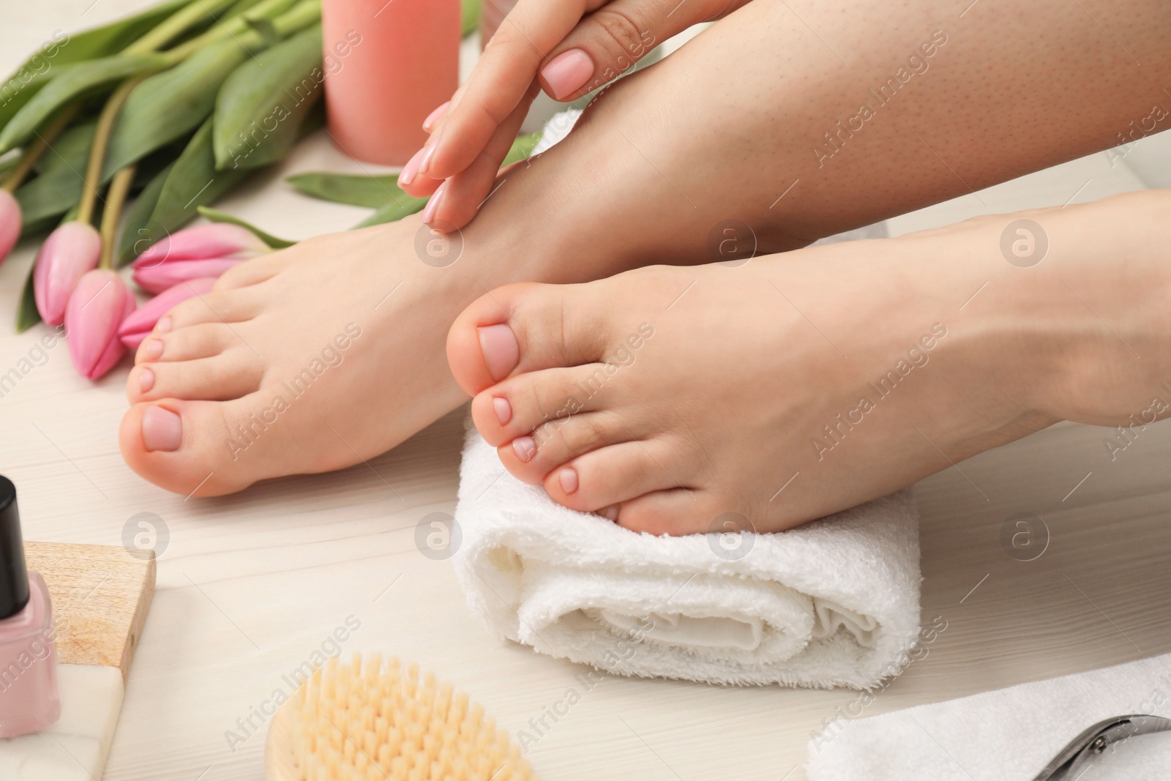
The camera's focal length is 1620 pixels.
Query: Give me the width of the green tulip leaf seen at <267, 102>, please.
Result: Approximately 3.9 cm.
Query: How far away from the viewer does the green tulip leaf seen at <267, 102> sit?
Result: Approximately 71.8 cm.
